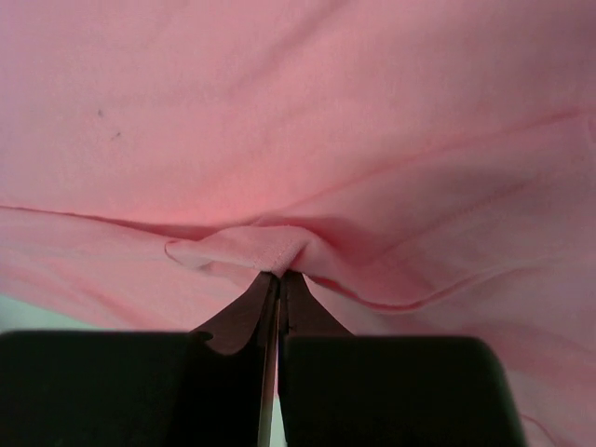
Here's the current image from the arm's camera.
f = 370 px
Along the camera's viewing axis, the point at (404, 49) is 11.1 cm out.
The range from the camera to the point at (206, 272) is 20.7 cm.
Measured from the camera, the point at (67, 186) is 22.4 cm away.
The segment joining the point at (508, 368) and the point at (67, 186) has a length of 25.7 cm.
